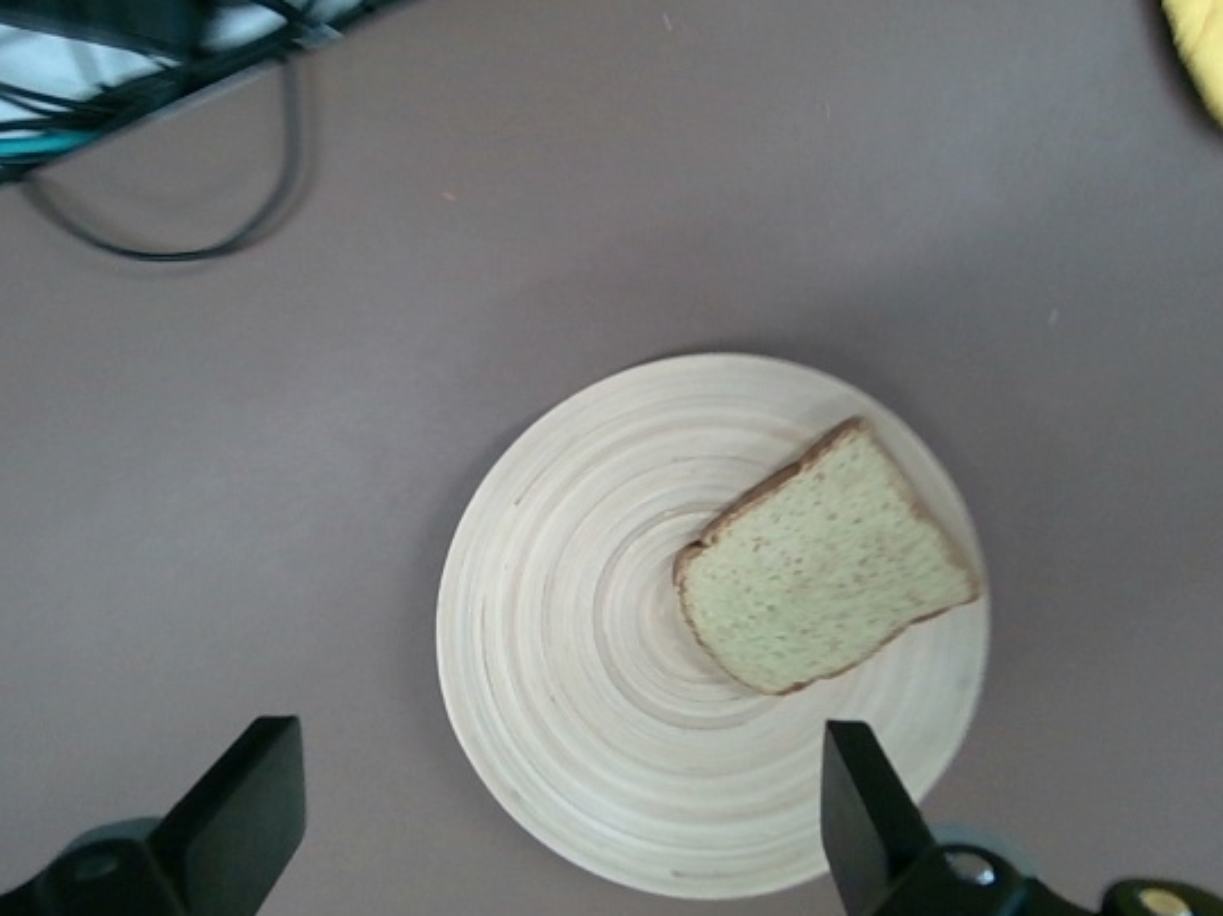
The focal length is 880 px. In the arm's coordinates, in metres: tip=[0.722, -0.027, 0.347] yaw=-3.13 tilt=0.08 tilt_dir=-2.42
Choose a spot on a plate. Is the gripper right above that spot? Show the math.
Plate: at (587, 678)
Spot straight below the gripper: (568, 529)
Offset right in the image ≈ 0.009 m
Offset up in the image ≈ -0.087 m
Image right, in the arm's axes = (cos(yaw), sin(yaw)) = (cos(-3.13), sin(-3.13)) = (-1.000, -0.012)
Image up, in the arm's axes = (-sin(yaw), cos(yaw)) = (0.012, -1.000)
Move = offset right * image right + offset up * image up = 0.009 * (-1.000, -0.012) + (-0.087) * (0.012, -1.000) = (-0.010, 0.087) m
New position = tip + move = (0.722, -0.027) + (-0.010, 0.087) = (0.712, 0.060) m
Distance to move = sqrt((-0.010)^2 + 0.087^2) = 0.088 m
Lined up (within 0.02 m)? 0.088 >= 0.02, so no
